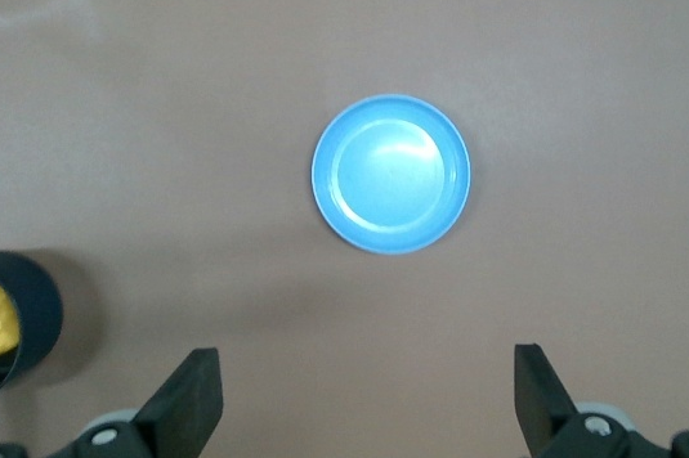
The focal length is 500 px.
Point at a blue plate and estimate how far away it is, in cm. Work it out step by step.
Pixel: (390, 164)
Endpoints: (312, 174), (469, 174)
Size in pixels = 469 − 312 = 157 px
True size ≈ 19.6 cm
Distance = focal length × true size / size in pixels = 500 × 19.6 / 157 = 62.4 cm
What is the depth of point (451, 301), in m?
0.649
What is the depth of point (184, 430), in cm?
12.4
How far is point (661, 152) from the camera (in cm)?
65.8
